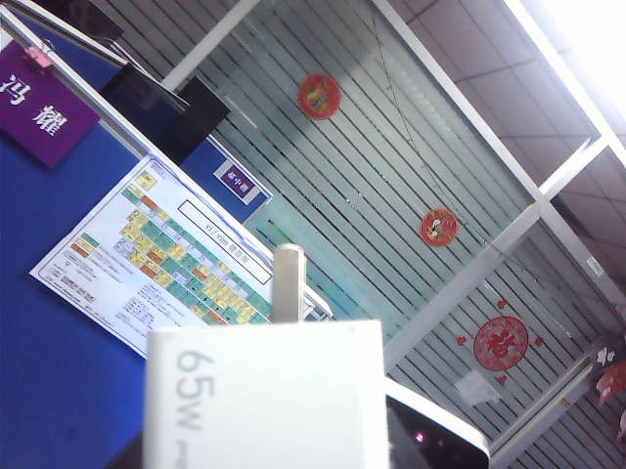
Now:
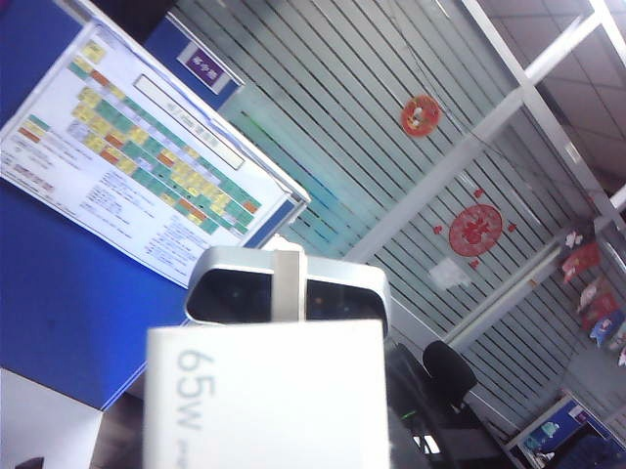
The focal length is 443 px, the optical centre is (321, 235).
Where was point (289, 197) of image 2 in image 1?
[311, 311]
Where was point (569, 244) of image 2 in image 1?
[601, 361]
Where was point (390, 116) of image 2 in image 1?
[410, 227]
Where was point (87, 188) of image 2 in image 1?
[125, 299]
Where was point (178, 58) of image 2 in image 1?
[214, 173]
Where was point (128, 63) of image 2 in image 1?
[175, 191]
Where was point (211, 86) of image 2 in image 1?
[242, 198]
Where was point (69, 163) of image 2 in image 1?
[112, 276]
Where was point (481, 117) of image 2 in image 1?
[499, 230]
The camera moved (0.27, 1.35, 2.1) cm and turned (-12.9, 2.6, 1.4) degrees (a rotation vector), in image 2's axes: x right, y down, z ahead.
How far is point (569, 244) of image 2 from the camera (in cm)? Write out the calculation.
Same point in image 1: (601, 361)
Lens distortion: small
Without the rotation = (601, 361) rotated by (12.9, -2.6, -1.4) degrees = (566, 250)
Parallax in y = 250 - 244 = 6 px, too small to triangulate
Depth by eye ≈ 127.6 cm
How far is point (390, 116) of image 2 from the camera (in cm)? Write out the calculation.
Same point in image 1: (410, 227)
Lens distortion: small
Without the rotation = (410, 227) rotated by (12.9, -2.6, -1.4) degrees = (390, 124)
Parallax in y = 124 - 116 = 8 px, too small to triangulate
Depth by eye ≈ 112.0 cm
